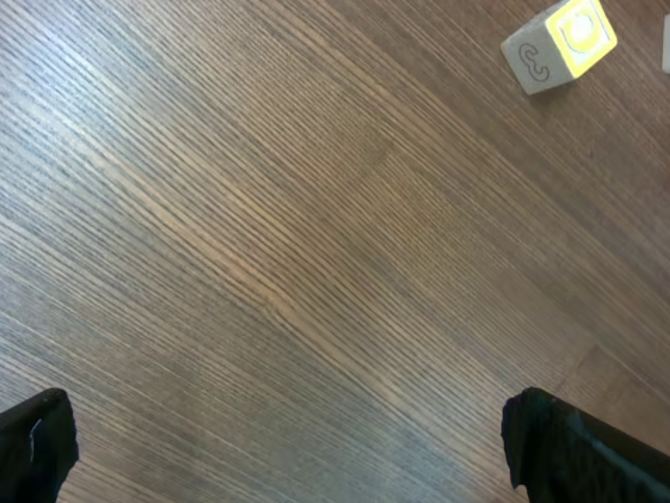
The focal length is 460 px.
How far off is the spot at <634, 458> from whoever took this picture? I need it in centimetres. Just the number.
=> 6.8
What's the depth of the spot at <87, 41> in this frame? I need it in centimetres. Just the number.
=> 17.6
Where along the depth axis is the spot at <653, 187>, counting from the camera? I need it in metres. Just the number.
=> 0.272
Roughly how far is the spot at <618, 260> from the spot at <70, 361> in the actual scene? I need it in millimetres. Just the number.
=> 287
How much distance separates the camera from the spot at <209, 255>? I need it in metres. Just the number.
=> 0.197
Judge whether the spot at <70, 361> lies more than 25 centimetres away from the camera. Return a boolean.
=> False
